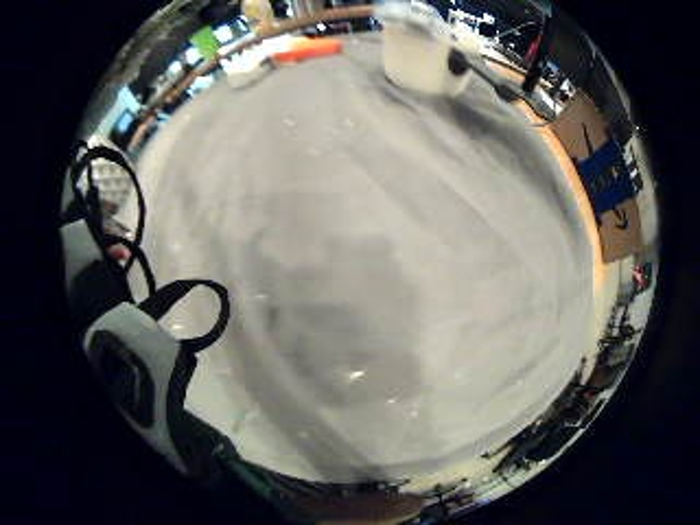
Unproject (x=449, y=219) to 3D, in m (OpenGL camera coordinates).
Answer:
(0.069, 0.014, -0.111)

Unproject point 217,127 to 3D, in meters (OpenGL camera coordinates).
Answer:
(-0.180, 0.148, -0.156)

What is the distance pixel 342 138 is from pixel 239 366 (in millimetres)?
207

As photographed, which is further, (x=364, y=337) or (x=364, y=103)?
(x=364, y=103)

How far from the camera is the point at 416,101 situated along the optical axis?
0.136m

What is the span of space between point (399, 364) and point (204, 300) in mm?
162

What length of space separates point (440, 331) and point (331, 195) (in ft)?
0.397

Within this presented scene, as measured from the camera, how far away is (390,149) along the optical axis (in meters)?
0.126

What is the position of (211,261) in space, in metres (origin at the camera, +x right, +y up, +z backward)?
(-0.122, -0.019, -0.117)

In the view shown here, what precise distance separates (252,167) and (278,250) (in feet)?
0.279

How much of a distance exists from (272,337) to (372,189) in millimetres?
129

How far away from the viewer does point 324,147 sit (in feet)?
0.428

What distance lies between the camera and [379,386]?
0.089 m

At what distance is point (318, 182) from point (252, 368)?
0.503 feet

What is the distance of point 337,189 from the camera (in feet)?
0.399

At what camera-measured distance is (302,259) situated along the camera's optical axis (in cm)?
11.3

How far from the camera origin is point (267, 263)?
0.114m

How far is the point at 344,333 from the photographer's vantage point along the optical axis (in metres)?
0.100

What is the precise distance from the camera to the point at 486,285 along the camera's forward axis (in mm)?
98

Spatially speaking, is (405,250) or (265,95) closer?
(405,250)
